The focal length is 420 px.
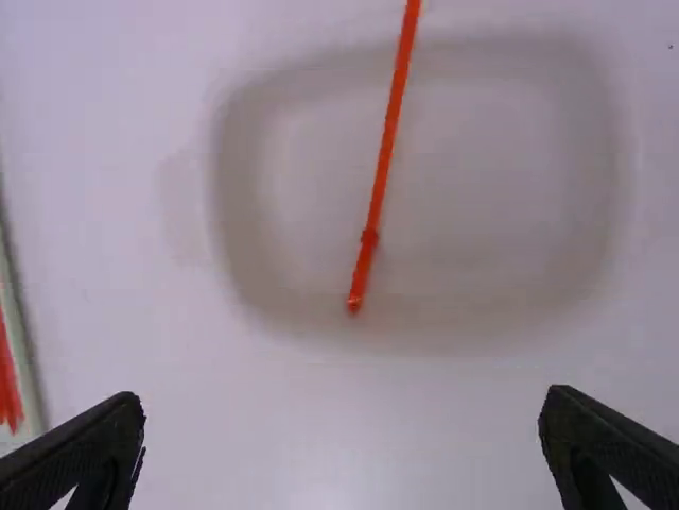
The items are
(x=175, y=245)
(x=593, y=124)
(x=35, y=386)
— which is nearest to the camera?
(x=593, y=124)

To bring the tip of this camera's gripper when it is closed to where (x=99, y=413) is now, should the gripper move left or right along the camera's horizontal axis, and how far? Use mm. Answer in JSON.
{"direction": "left", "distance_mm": 47}

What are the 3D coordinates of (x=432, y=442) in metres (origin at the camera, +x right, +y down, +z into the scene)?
(0.054, 0.108, 0.246)

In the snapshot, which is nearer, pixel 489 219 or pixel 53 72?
pixel 489 219

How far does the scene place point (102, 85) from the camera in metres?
0.24

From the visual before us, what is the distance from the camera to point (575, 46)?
19.5 centimetres

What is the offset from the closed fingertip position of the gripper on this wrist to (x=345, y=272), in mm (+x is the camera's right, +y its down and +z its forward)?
(2, -28, 139)

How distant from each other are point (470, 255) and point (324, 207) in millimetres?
83

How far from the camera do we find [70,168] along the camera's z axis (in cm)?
25.2

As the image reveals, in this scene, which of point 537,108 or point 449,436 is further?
point 449,436

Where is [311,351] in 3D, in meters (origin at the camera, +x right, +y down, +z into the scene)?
(-0.018, 0.054, 0.248)

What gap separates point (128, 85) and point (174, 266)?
0.351 feet

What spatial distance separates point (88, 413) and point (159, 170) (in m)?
0.19

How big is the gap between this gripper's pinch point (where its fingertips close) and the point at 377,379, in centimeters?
15.5

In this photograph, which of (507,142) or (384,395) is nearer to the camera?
(507,142)

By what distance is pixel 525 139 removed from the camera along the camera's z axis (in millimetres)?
204

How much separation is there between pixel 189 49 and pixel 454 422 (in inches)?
10.18

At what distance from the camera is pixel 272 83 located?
0.22 meters

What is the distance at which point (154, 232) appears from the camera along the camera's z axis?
25.1cm

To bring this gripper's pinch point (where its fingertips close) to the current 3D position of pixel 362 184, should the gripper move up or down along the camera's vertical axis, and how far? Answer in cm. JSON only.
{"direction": "up", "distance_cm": 7.5}

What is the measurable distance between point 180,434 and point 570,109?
296 mm

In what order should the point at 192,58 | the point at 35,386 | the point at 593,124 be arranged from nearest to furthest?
the point at 593,124, the point at 192,58, the point at 35,386

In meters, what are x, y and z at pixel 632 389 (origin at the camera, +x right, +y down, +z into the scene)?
(0.156, 0.069, 0.220)

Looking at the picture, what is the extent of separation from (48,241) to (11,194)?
37mm

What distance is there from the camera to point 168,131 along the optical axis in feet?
0.78

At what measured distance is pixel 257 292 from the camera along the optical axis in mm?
246

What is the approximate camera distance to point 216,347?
25.8cm
